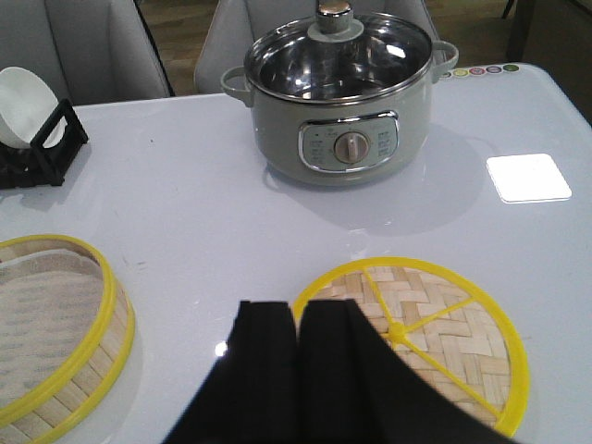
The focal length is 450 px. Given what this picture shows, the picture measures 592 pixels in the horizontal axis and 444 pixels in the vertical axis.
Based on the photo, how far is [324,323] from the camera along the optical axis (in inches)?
4.06

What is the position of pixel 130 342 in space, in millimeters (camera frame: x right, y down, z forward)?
(-164, 133, 464)

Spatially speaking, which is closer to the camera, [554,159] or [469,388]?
[469,388]

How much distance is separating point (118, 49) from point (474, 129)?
64.5 centimetres

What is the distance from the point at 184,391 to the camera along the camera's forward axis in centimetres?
42.9

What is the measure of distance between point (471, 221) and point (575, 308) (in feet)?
0.46

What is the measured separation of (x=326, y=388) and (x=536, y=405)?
391mm

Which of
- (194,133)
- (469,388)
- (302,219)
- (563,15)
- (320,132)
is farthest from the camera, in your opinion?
(563,15)

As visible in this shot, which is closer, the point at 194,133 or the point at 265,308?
the point at 265,308

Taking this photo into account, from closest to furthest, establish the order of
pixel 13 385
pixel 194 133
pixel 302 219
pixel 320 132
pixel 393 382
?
pixel 393 382 < pixel 13 385 < pixel 320 132 < pixel 302 219 < pixel 194 133

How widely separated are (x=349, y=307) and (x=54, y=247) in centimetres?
48.5

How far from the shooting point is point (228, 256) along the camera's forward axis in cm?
54.3

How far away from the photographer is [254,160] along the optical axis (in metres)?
0.67

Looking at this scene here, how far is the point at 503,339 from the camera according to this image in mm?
413

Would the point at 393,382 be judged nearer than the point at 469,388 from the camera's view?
Yes

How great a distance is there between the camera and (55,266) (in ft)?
1.68

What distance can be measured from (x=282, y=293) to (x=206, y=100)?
1.445ft

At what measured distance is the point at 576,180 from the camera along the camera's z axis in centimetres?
57.3

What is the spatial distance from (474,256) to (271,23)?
597 millimetres

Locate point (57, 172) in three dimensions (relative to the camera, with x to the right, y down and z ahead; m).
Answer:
(-0.342, -0.056, 0.668)

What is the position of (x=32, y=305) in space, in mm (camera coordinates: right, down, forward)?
(-272, 99, 481)

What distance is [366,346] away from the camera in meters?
0.09

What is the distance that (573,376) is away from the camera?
1.327 ft
